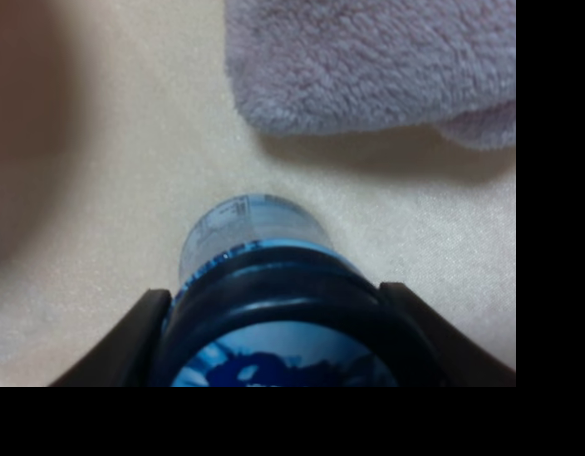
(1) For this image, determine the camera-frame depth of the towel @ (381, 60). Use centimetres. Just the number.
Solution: 9.9
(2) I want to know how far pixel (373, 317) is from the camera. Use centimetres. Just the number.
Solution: 7.8
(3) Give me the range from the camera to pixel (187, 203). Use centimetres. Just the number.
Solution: 15.6
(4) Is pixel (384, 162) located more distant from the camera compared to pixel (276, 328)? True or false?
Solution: true
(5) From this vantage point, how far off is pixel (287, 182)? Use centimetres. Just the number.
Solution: 15.7
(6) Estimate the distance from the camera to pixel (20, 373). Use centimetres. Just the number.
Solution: 16.0
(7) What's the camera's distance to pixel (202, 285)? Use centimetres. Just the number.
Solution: 9.1
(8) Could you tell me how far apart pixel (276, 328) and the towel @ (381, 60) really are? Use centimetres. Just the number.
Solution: 5.6
